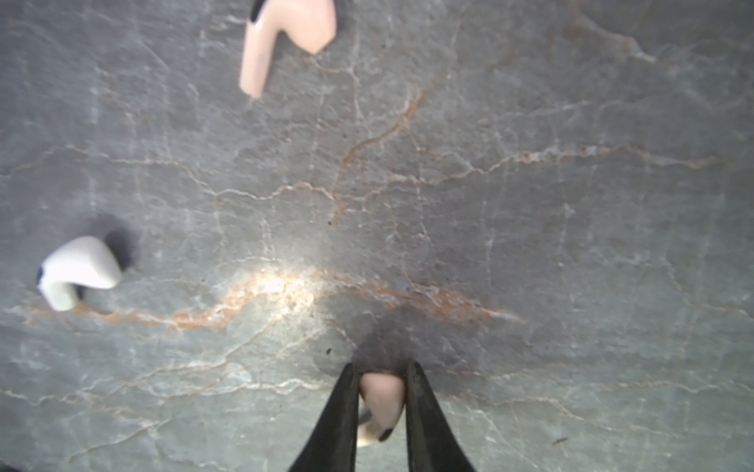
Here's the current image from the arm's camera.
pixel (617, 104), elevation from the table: 0mm.
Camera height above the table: 82mm.
